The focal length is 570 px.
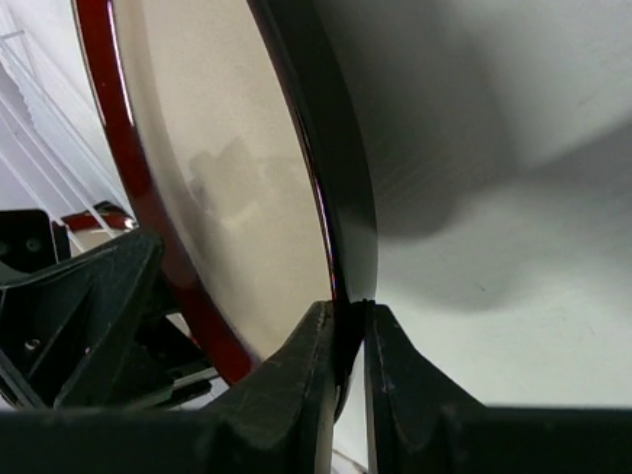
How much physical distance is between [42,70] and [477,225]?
0.553 m

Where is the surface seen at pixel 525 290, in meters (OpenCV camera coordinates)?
(0.062, 0.016, 0.164)

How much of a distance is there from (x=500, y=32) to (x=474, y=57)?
0.034 ft

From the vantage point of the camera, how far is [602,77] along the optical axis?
3.92 inches

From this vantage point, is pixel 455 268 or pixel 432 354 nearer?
pixel 455 268

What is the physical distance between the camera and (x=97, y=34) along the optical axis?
0.274m

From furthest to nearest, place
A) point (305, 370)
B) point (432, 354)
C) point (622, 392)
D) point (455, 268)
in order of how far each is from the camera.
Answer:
point (432, 354)
point (455, 268)
point (622, 392)
point (305, 370)

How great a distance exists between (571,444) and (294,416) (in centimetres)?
4.8

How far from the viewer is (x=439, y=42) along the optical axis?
0.126 m

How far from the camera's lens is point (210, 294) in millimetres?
313

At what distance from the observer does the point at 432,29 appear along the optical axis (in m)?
0.126

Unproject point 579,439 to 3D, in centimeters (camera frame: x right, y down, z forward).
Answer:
(1.5, 1.2, 3.2)

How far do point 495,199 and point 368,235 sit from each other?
35 millimetres

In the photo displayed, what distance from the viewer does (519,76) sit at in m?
0.115

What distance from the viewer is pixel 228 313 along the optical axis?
304 millimetres

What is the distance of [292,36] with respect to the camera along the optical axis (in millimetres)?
124

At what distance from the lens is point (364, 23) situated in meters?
0.143

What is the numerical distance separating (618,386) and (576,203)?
0.218 ft

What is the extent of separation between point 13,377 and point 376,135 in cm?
17.8

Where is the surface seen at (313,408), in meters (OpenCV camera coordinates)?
(0.000, 0.025, 0.086)

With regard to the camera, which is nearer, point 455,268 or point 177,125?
point 455,268

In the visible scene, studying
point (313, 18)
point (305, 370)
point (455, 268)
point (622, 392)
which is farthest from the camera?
point (455, 268)

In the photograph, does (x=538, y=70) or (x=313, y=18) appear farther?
(x=313, y=18)
